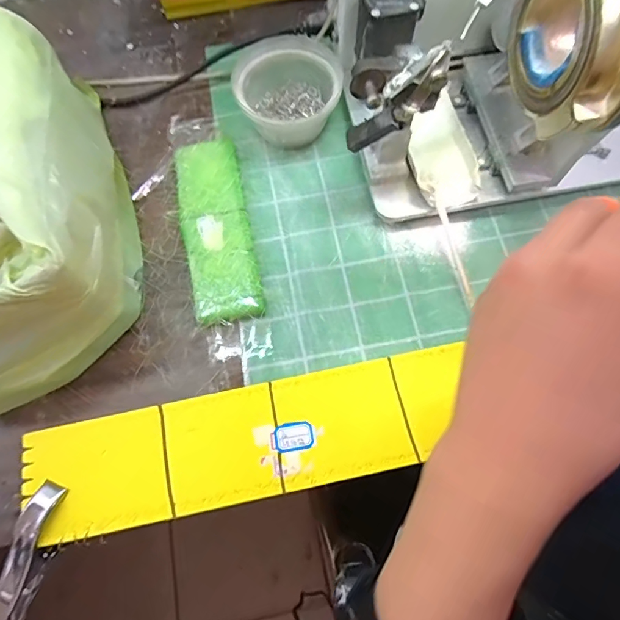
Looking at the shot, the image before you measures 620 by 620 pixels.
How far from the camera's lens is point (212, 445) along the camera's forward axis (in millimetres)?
326

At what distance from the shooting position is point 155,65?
473mm

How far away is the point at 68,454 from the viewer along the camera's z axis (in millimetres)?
326

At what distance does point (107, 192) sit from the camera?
368 millimetres

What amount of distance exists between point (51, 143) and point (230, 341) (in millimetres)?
192

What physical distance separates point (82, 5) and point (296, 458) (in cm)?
56.0

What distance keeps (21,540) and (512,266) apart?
0.360 m

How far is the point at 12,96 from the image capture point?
0.313 meters

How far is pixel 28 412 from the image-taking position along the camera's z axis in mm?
347

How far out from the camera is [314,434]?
0.326 metres

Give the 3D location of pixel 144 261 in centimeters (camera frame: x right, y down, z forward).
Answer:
(-14.7, -4.3, 39.1)

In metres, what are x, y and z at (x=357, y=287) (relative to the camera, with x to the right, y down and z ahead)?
(0.042, -0.020, 0.382)

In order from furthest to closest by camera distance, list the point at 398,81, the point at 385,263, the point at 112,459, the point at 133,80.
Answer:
1. the point at 133,80
2. the point at 385,263
3. the point at 112,459
4. the point at 398,81

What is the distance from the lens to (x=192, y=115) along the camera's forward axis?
450 mm

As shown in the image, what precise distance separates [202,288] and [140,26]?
33.8 cm

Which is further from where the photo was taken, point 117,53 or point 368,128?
point 117,53

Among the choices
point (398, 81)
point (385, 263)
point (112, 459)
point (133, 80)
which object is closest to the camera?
point (398, 81)

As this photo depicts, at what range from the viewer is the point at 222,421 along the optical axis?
1.086 ft

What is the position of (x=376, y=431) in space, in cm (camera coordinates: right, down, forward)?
(5.0, 9.0, 32.7)

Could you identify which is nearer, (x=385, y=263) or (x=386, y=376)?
(x=386, y=376)

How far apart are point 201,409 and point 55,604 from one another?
2.862 ft

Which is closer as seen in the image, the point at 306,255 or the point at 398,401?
the point at 398,401

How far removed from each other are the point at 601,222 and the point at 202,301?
0.918 ft
